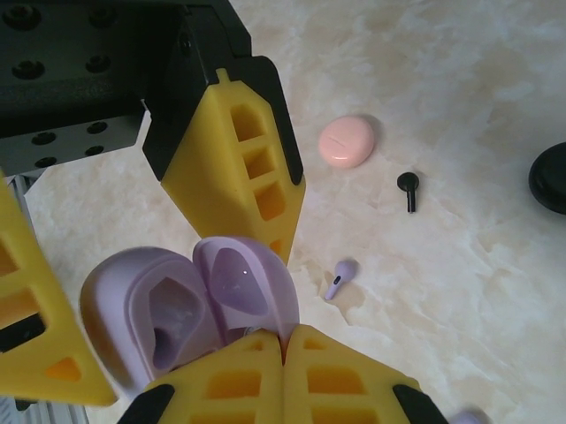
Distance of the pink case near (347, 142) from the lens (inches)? 11.7 in or so.
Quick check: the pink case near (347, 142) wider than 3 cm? Yes.
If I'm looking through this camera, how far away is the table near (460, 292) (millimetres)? I'd say 235 mm.
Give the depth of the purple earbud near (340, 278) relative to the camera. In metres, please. Maybe 0.265 m.
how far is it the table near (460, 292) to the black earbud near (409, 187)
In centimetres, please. The distance is about 8.4 cm.
